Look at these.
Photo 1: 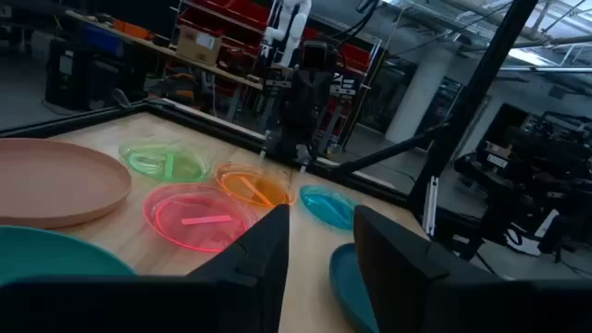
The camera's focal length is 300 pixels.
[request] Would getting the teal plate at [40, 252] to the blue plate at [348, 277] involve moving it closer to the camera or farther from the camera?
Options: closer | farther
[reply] farther
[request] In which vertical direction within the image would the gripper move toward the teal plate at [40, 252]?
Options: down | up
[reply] down
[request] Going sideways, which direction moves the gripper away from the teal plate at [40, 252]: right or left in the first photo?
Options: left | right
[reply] right
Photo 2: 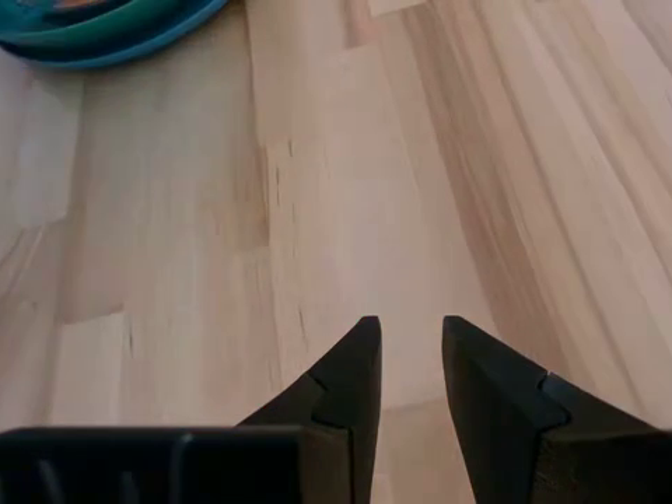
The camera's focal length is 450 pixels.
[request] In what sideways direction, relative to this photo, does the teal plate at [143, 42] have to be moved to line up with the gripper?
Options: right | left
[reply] right
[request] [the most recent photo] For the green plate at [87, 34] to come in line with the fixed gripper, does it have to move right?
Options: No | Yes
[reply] Yes
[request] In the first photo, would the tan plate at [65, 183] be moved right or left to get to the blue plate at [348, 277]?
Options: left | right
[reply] right
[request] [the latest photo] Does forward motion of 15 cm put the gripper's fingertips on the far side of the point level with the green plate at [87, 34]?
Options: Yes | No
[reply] No
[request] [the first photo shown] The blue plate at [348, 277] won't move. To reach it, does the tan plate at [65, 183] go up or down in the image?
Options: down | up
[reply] down
